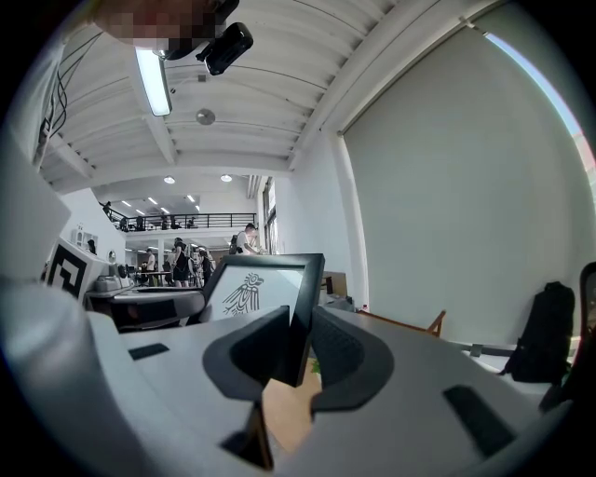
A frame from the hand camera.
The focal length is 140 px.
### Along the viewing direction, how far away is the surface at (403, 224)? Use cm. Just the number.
93.2

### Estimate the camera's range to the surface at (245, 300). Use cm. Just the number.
12.6

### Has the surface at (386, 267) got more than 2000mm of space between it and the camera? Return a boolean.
false

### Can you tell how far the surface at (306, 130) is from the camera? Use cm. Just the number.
167.8

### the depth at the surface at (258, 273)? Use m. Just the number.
0.137

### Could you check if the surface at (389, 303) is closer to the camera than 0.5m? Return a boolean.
false

